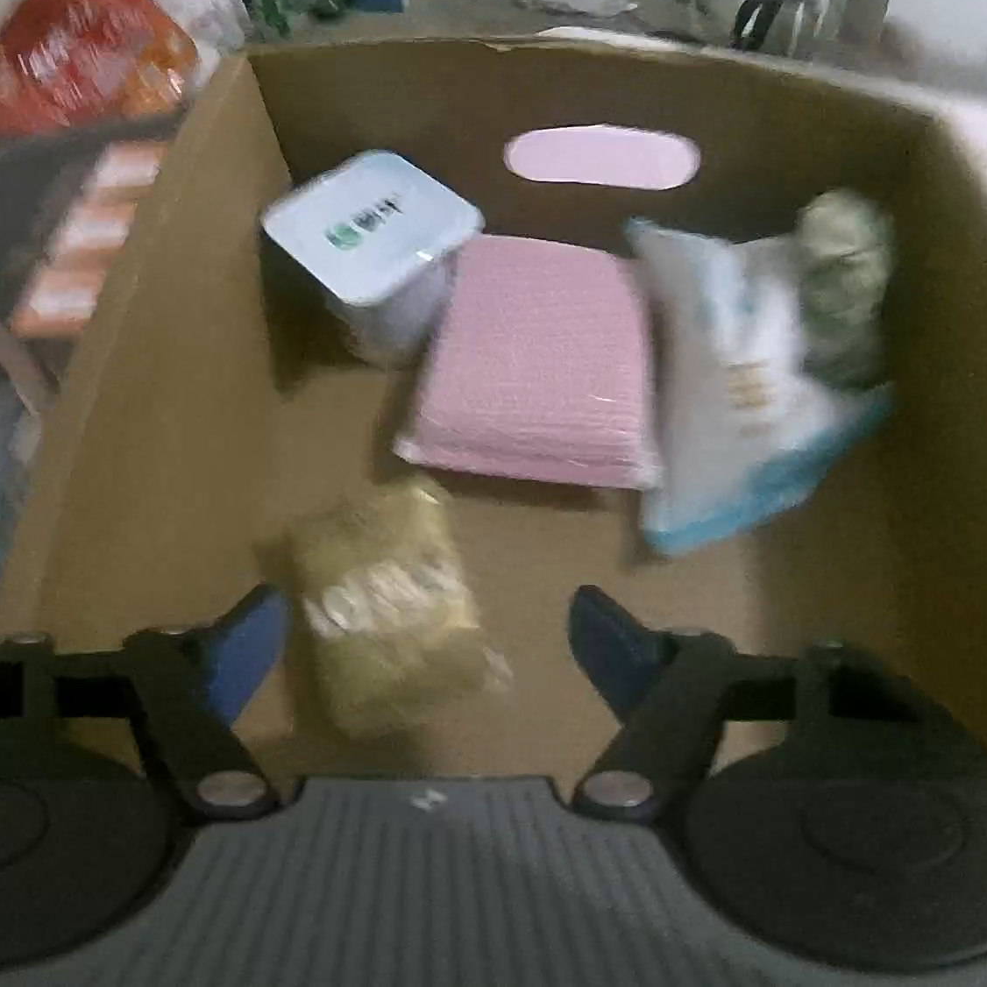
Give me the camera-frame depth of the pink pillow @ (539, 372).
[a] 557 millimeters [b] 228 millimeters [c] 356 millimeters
[b]

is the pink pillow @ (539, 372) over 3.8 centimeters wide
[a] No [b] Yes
[b]

